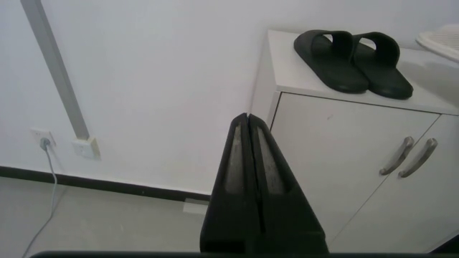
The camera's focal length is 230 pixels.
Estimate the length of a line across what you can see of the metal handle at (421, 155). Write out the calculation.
Actual size: about 9.5 cm
Endpoints: (403, 177), (435, 140)
Apparent size = sqrt((435 - 403)^2 + (177 - 140)^2) = 49 px
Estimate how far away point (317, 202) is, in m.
0.543
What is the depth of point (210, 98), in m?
0.726
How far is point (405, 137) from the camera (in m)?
0.406
